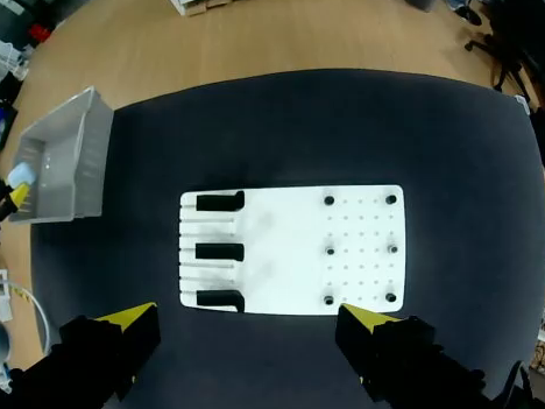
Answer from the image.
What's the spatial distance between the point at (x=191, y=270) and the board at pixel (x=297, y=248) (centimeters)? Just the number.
14.5
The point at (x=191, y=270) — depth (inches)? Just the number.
12.3
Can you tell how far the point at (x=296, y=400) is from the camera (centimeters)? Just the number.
26.7
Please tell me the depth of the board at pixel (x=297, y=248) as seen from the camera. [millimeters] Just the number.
296
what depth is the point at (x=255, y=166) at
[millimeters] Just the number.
326
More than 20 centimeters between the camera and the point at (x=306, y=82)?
yep
